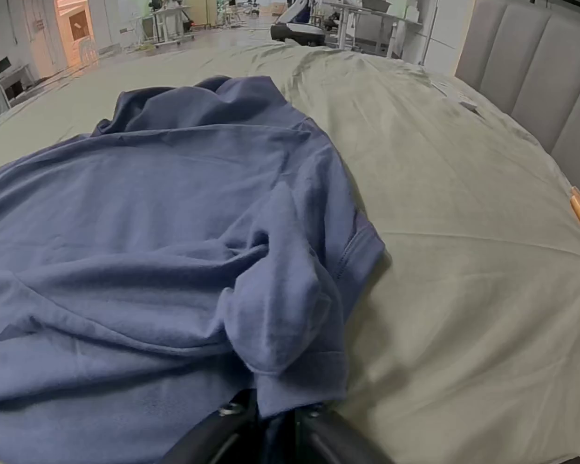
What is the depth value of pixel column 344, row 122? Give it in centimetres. 27.9 centimeters.
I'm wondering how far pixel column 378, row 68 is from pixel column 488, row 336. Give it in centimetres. 60.6 centimeters.
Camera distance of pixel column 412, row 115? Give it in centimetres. 32.8 centimeters.
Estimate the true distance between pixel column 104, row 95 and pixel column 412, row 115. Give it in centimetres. 52.8 centimeters.
